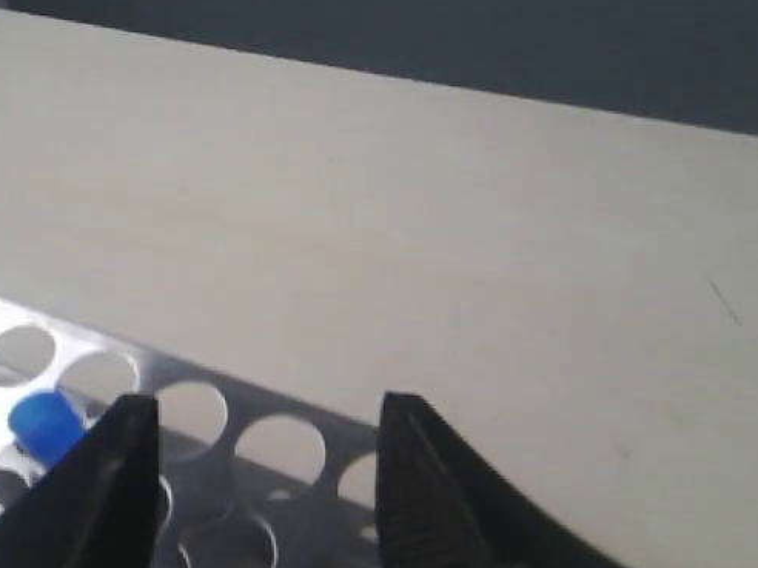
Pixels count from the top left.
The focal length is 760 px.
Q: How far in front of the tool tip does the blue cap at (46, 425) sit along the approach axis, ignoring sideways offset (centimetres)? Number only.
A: 2.1
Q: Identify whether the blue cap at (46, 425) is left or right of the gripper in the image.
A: left
